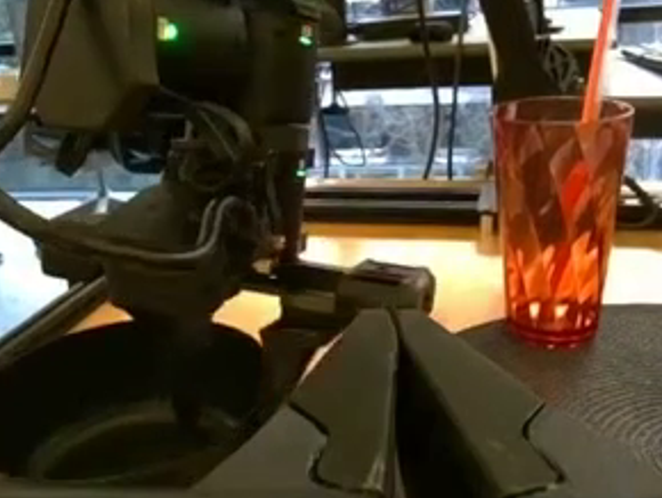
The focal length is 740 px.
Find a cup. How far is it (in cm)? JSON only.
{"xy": [558, 154], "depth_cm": 46.8}
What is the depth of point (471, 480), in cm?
6.2
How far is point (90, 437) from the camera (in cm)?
44.7
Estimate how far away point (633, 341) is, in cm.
51.3
